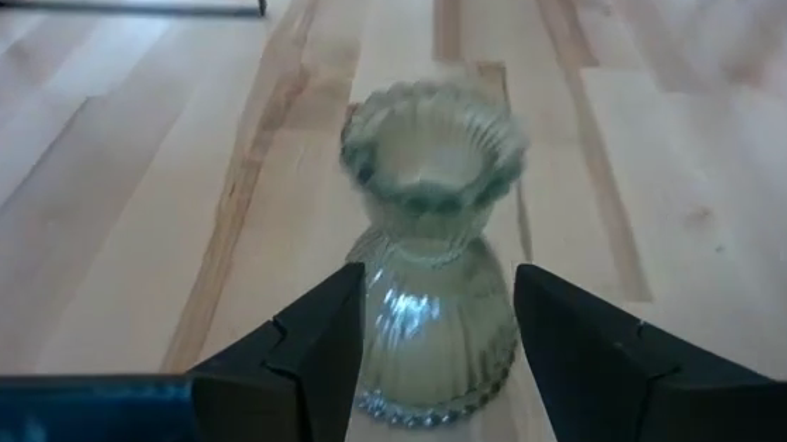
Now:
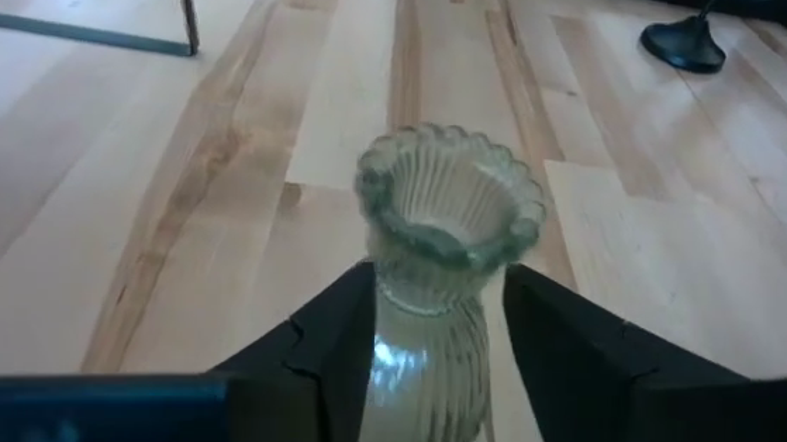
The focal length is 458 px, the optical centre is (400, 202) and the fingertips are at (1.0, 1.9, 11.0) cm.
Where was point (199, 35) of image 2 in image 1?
out of view
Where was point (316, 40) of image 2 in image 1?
out of view
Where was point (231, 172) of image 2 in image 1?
[304, 100]
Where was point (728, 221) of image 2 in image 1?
[770, 105]
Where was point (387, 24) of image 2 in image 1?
out of view
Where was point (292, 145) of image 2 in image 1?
[352, 76]
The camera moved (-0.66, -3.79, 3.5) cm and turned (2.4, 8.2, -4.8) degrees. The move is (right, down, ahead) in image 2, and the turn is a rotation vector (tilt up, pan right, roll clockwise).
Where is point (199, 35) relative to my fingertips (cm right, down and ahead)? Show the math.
Match in image 1: out of view, so can't triangulate
Depth by eye ≈ 26.6 cm
Right of the camera ≈ -11.8 cm
Down from the camera ≈ -9.8 cm
From the fingertips = (right, down, depth) - fingertips = (-11.8, -9.8, 26.6) - (1.0, 1.9, 11.0) = (-12.8, -11.7, 15.6) cm
Between the fingers? no
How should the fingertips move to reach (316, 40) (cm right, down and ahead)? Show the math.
Match in image 1: out of view, so can't triangulate
Depth by eye ≈ 30.0 cm
Right of the camera = (x - centre x) × depth / focal length = (316 - 400) × 30.0 / 458 = -5.5 cm
Down from the camera = (y - centre y) × depth / focal length = (40 - 202) × 30.0 / 458 = -10.6 cm
From the fingertips = (right, down, depth) - fingertips = (-5.5, -10.6, 30.0) - (1.0, 1.9, 11.0) = (-6.5, -12.5, 19.0) cm
Between the fingers? no
